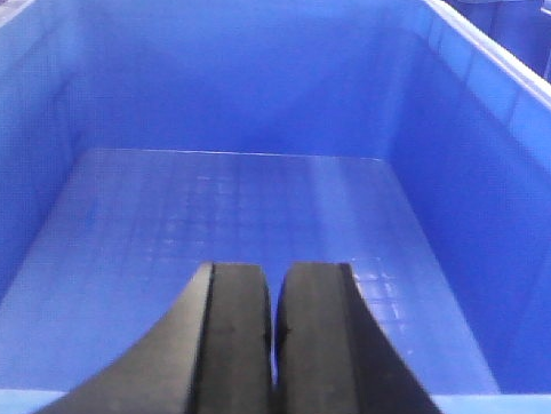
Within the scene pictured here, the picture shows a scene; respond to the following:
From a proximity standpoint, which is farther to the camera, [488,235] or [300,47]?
[300,47]

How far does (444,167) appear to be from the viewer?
16.21 inches

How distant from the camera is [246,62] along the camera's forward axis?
49.0 centimetres

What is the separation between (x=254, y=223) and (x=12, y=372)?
0.203 m

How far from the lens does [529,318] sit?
298mm

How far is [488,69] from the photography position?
348 mm

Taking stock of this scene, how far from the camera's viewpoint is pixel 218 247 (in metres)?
0.420

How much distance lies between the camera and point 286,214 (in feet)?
1.520

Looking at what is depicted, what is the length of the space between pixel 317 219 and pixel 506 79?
18.5cm

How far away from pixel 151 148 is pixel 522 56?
383 mm

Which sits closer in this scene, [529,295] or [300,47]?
[529,295]

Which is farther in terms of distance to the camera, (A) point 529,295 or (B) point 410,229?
(B) point 410,229

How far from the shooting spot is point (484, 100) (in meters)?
0.352

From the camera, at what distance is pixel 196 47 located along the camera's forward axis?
47.9 cm

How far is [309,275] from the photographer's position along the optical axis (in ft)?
0.374

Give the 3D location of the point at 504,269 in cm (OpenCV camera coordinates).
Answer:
(12.8, 3.4, 32.4)

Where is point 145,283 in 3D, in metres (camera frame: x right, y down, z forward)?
(-0.087, 0.051, 0.381)

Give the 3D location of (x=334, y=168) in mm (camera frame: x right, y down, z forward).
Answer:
(55, -36, 527)

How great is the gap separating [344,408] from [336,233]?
36.9 cm

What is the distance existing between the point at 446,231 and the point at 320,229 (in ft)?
0.311
